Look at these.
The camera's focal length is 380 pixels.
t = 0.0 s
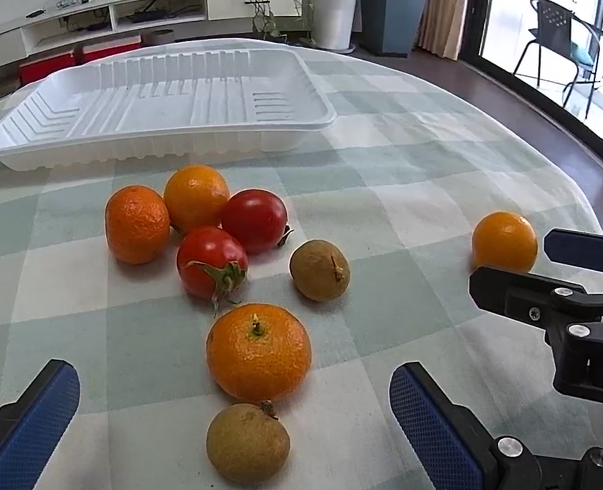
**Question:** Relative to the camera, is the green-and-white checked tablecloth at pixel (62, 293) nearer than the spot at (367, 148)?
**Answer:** Yep.

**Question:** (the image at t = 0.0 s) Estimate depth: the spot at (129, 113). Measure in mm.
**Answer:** The depth of the spot at (129, 113) is 307 millimeters.

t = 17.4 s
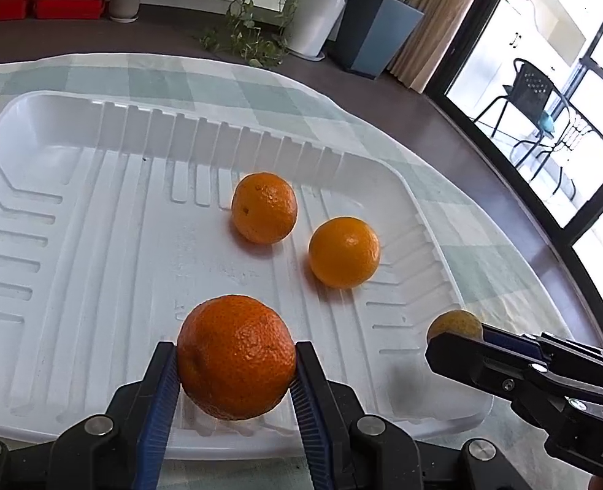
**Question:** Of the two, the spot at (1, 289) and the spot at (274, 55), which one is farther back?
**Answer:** Comparing the spot at (274, 55) and the spot at (1, 289), the more distant object is the spot at (274, 55).

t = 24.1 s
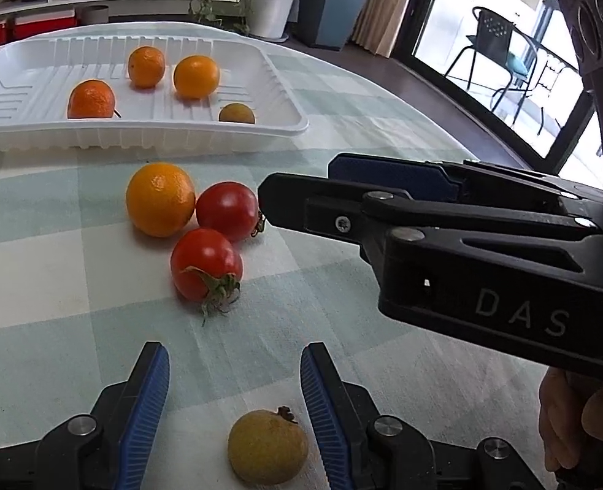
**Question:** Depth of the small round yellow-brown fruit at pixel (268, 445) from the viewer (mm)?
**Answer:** The camera is separated from the small round yellow-brown fruit at pixel (268, 445) by 108 millimeters.

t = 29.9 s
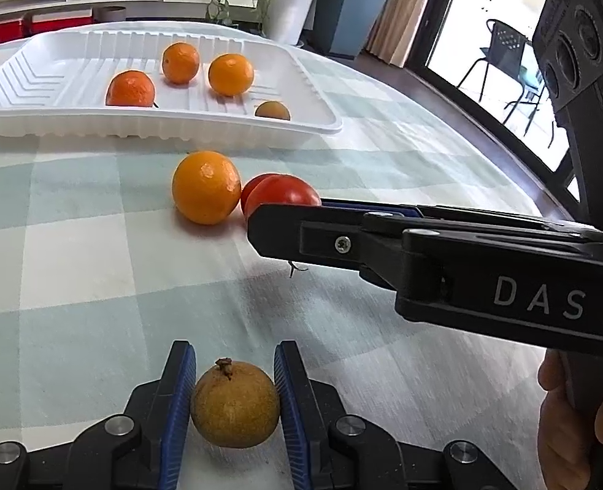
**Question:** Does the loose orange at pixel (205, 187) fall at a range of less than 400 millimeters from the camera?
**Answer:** Yep.

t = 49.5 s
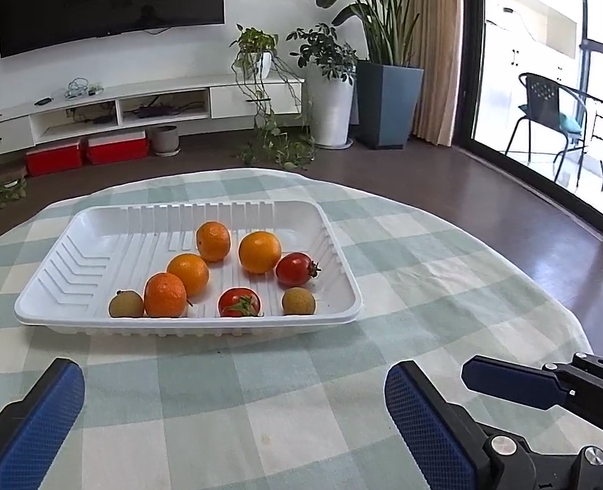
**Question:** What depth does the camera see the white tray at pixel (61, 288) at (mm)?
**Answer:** The z-distance from the camera to the white tray at pixel (61, 288) is 296 millimeters.

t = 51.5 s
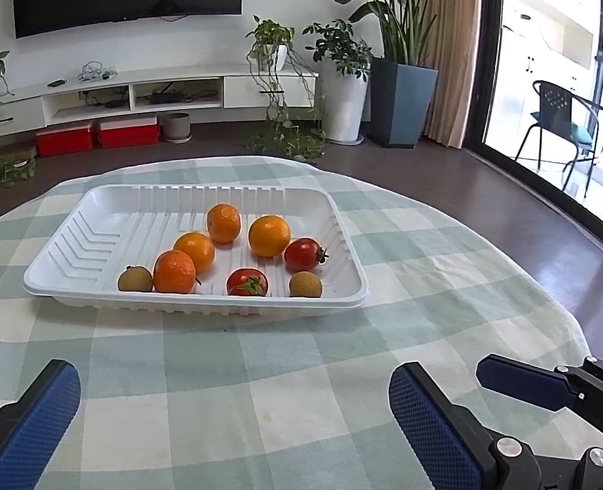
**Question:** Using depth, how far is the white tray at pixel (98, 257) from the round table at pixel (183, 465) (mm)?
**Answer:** The distance separating the white tray at pixel (98, 257) and the round table at pixel (183, 465) is roughly 228 millimeters.

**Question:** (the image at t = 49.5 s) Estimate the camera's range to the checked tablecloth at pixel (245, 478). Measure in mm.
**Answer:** The checked tablecloth at pixel (245, 478) is at a depth of 183 millimeters.

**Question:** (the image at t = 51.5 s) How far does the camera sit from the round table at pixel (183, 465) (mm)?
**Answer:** The estimated depth of the round table at pixel (183, 465) from the camera is 178 millimeters.

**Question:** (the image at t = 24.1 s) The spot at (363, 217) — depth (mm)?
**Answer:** The spot at (363, 217) lies at roughly 106 millimeters from the camera.

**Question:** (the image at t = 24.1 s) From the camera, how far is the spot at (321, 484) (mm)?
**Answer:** The spot at (321, 484) sits 125 millimeters from the camera.

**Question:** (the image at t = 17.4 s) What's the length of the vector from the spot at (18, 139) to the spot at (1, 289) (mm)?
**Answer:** The Euclidean distance from the spot at (18, 139) to the spot at (1, 289) measures 97 millimeters.

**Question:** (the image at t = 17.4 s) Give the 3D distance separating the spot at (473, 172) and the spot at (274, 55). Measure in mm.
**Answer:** The spot at (473, 172) and the spot at (274, 55) are 1211 millimeters apart.

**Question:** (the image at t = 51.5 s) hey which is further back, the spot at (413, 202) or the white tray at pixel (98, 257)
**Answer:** Of the spot at (413, 202) and the white tray at pixel (98, 257), the more distant from the viewpoint is the spot at (413, 202).

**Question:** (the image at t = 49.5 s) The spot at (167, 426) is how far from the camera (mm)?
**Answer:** The spot at (167, 426) lies at roughly 206 millimeters from the camera.

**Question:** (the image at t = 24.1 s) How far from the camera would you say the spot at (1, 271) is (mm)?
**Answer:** The scene depth at the spot at (1, 271) is 140 millimeters.

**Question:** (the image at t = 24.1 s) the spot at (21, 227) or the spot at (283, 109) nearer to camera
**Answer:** Comparing the spot at (21, 227) and the spot at (283, 109), the smaller distance from the camera belongs to the spot at (21, 227).

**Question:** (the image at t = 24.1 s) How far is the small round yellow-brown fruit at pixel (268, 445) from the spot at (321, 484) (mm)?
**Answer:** The small round yellow-brown fruit at pixel (268, 445) and the spot at (321, 484) are 38 millimeters apart.

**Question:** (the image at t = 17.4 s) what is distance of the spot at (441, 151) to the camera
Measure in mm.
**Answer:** The camera is separated from the spot at (441, 151) by 1900 millimeters.

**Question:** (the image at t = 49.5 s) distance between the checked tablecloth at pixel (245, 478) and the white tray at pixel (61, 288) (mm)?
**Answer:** The vector from the checked tablecloth at pixel (245, 478) to the white tray at pixel (61, 288) has a length of 241 millimeters.

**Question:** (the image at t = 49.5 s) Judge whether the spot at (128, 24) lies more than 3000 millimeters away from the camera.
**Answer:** Nope.

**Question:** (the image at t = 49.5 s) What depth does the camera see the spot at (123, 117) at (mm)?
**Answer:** Measured from the camera, the spot at (123, 117) is 1865 millimeters away.

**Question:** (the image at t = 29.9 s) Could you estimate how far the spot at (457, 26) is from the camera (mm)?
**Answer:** The distance from the camera to the spot at (457, 26) is 2378 millimeters.

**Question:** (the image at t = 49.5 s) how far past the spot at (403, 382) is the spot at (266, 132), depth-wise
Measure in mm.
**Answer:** The spot at (266, 132) is more remote from the camera than the spot at (403, 382) by 1903 millimeters.

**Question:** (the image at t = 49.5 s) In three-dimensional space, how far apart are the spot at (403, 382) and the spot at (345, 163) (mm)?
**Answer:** The real-world distance between the spot at (403, 382) and the spot at (345, 163) is approximately 2046 millimeters.

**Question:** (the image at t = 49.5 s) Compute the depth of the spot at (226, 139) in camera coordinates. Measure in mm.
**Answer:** Judging by eye, the spot at (226, 139) is 2257 millimeters from the camera.

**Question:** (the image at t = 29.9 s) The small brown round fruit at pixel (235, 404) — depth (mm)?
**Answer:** Seen from the camera, the small brown round fruit at pixel (235, 404) lies at a depth of 94 millimeters.

